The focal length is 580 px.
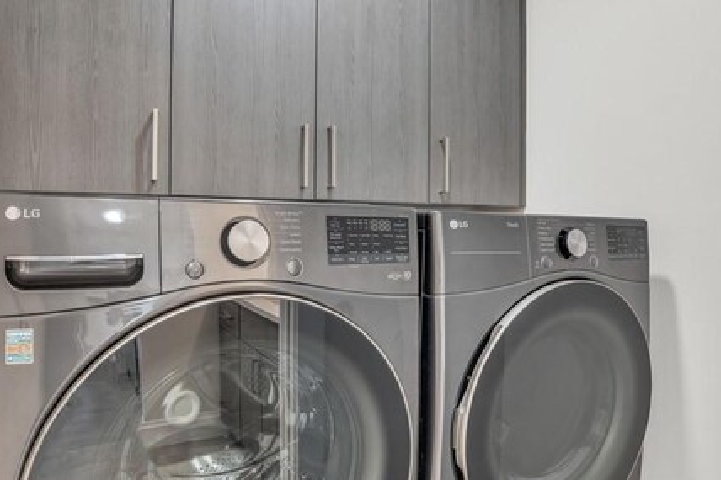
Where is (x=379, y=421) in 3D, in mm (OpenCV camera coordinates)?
(35, 315, 1028)

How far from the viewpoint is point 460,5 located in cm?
166

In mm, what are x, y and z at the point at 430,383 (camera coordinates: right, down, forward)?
(131, 264, 1087)

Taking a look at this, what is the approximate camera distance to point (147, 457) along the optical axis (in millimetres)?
902

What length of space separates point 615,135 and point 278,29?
2.99 ft

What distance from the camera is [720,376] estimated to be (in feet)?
4.14

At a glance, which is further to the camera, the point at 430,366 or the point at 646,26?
the point at 646,26

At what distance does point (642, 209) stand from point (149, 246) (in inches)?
46.0

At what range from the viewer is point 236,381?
3.11 feet

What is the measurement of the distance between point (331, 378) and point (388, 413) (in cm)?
13

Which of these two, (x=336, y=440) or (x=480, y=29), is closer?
(x=336, y=440)

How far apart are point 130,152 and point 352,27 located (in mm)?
645

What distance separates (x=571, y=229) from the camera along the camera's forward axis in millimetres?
1223

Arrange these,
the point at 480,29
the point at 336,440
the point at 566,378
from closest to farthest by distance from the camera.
the point at 336,440 → the point at 566,378 → the point at 480,29

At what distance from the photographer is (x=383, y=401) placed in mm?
1030

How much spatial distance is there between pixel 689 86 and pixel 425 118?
2.17ft

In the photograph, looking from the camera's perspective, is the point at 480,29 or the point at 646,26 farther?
the point at 480,29

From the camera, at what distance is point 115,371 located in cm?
85

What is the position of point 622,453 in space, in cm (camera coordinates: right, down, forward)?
(58, 47, 129)

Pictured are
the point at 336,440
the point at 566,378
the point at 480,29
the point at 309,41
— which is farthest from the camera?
the point at 480,29

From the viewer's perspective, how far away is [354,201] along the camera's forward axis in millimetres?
1519

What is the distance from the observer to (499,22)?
173 centimetres

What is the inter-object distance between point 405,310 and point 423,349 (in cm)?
10
